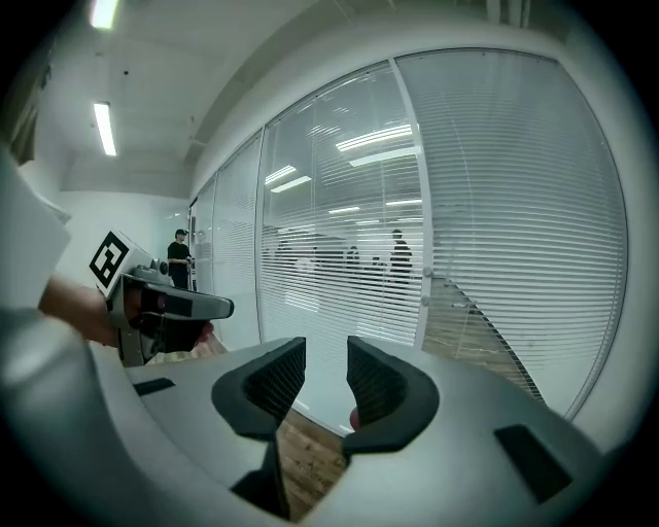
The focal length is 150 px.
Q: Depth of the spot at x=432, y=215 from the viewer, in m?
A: 0.522
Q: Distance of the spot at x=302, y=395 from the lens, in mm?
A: 971
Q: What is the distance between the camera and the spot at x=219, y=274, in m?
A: 1.708
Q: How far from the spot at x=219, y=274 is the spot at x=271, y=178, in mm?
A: 1367
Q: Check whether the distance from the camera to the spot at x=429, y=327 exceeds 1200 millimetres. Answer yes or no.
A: No
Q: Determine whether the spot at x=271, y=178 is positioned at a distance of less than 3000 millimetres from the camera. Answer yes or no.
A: Yes
